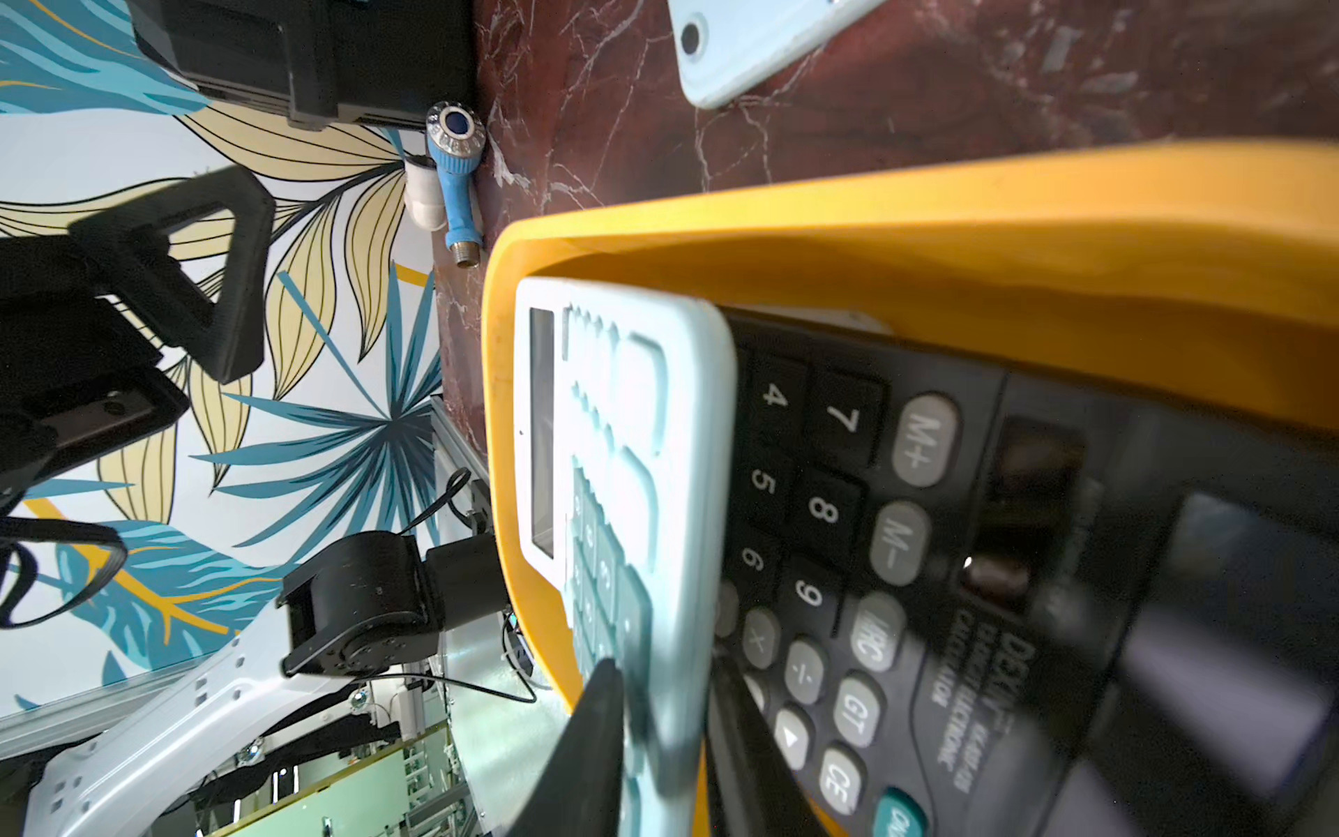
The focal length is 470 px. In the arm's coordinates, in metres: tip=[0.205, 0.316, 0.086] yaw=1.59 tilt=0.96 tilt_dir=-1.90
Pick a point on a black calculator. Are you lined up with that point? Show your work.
Black calculator: at (1029, 602)
Spot straight below the gripper: (792, 608)
Gap right in the image: about 0.045 m
Gap up in the image: about 0.021 m
Image right, in the arm's axes = (cos(yaw), sin(yaw)) = (cos(1.59), sin(1.59)) = (-0.019, 1.000)
Image up, in the arm's axes = (-sin(yaw), cos(yaw)) = (-1.000, -0.019)
Move = gap right * image right + gap up * image up = 0.045 * (-0.019, 1.000) + 0.021 * (-1.000, -0.019) = (-0.022, 0.045) m
New position = tip + move = (0.205, 0.316) + (-0.022, 0.045) = (0.183, 0.361) m
Distance to move = sqrt((-0.022)^2 + 0.045^2) = 0.050 m
Lined up (within 0.02 m)? 0.050 >= 0.02, so no
